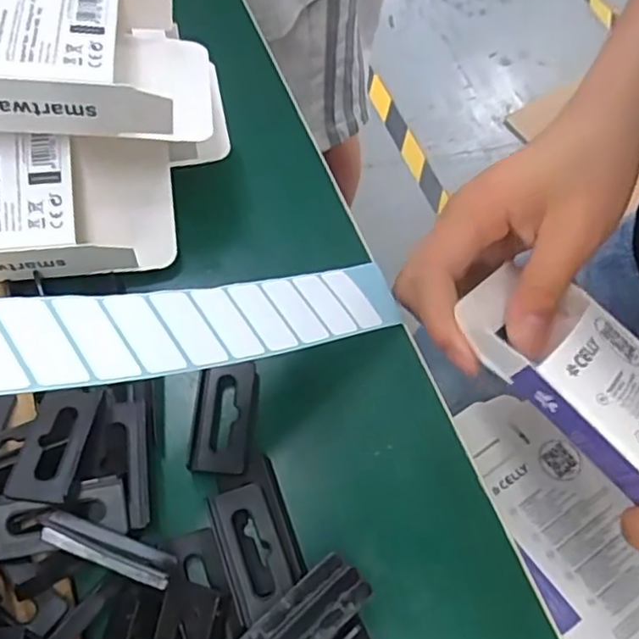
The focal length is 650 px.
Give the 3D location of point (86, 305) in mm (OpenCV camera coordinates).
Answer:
(-68, -3, 182)

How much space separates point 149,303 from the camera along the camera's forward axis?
20.0cm

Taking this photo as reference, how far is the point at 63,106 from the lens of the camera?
243 millimetres

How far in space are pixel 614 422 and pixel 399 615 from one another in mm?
103

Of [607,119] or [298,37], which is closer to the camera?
[607,119]

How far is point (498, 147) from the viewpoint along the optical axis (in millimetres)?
1312

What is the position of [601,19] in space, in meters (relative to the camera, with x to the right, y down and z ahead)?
(0.612, -0.654, 1.509)

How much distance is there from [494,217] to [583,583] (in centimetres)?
21.1

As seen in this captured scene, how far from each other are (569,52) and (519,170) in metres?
1.31

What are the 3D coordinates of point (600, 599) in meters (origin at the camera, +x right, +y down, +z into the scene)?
(0.148, 0.150, 0.349)

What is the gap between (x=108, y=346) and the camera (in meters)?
0.18

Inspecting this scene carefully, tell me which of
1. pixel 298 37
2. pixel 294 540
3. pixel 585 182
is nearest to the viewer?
pixel 294 540

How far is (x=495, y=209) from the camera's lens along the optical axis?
0.908ft

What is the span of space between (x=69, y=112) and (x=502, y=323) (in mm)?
197

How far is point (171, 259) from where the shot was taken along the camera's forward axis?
28.5 cm

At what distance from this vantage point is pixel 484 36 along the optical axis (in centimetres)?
143.3

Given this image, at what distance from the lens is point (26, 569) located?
8.33 inches

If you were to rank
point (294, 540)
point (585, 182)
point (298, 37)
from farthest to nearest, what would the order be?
point (298, 37) → point (585, 182) → point (294, 540)

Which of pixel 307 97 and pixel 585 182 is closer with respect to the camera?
pixel 585 182

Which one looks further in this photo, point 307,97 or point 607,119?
point 307,97

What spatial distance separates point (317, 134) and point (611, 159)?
0.964 feet

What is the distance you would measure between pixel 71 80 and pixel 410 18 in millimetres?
1332

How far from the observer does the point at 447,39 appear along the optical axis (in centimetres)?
143.0
